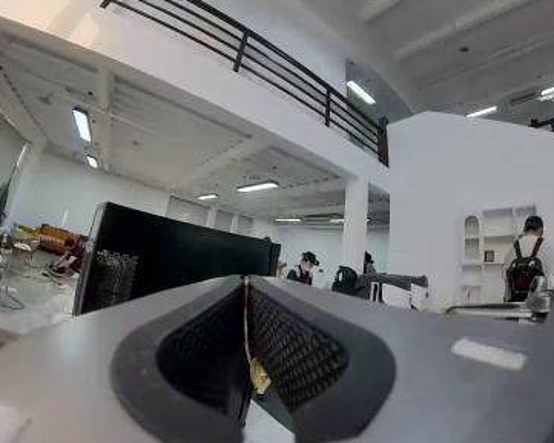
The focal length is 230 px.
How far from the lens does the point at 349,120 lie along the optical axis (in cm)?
372.6

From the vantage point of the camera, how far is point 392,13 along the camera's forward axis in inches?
147.36

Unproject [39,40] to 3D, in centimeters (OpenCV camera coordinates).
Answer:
(-198.7, -140.6, 91.8)

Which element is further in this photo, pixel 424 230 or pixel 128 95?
pixel 424 230

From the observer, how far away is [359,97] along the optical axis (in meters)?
6.00

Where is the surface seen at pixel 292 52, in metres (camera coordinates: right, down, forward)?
(0.307, -2.475, 2.865)

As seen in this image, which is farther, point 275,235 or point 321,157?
point 275,235

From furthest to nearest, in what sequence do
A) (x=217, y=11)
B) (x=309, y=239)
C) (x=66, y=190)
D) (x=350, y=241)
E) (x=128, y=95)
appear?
1. (x=309, y=239)
2. (x=66, y=190)
3. (x=350, y=241)
4. (x=128, y=95)
5. (x=217, y=11)

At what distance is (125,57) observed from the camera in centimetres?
128.6

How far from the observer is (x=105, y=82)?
5.170 ft

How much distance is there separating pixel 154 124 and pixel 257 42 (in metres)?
1.87

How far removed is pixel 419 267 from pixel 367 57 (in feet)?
13.65

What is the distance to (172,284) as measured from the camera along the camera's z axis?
1.206 ft

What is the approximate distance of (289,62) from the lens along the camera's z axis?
269.6 centimetres

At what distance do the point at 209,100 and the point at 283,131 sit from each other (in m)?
0.87

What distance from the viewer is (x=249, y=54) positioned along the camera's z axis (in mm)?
2263

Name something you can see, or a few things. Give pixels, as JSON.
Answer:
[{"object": "stick", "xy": [247, 325]}]

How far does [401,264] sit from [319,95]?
2.82m
